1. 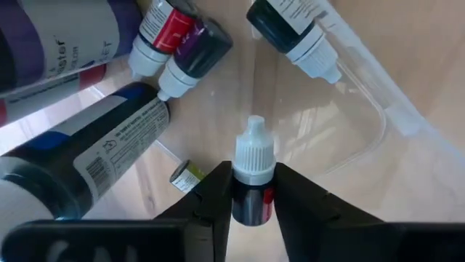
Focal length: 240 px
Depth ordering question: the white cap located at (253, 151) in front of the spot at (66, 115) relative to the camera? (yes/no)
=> Yes.
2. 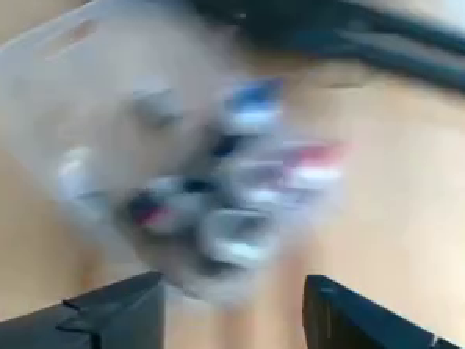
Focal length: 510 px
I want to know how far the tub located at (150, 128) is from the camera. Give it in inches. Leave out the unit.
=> 15.3
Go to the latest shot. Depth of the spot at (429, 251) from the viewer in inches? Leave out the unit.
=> 17.4
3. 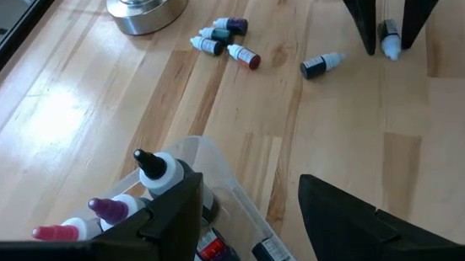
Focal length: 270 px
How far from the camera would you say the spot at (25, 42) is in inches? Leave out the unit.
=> 19.3
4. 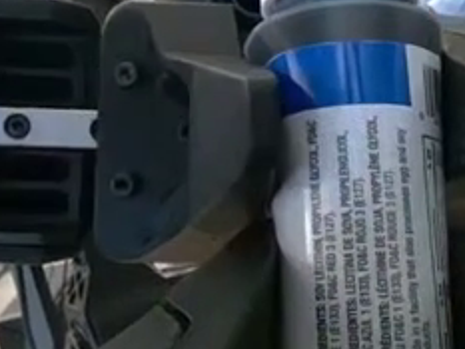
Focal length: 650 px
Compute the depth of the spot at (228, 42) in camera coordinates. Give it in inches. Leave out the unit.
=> 5.9
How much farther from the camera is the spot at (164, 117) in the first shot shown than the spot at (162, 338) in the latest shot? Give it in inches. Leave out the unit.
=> 2.6
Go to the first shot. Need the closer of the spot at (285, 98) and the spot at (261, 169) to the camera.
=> spot at (261, 169)
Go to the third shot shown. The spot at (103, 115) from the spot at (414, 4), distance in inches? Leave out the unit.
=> 14.8
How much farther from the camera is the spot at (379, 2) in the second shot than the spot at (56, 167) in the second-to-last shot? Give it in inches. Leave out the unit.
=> 8.5
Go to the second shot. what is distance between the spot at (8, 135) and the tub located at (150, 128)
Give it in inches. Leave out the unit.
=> 4.1
